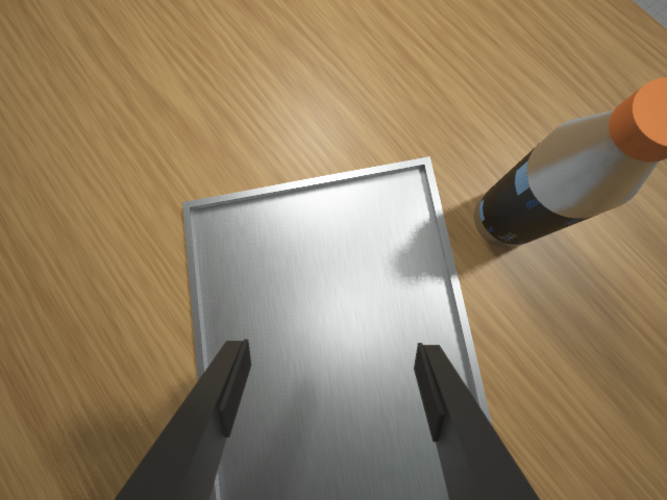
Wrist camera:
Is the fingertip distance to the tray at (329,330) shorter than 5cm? no
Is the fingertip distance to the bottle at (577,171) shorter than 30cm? yes
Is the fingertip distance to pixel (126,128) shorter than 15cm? no
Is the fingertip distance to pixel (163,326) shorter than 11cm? no
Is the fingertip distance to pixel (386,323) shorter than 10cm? no
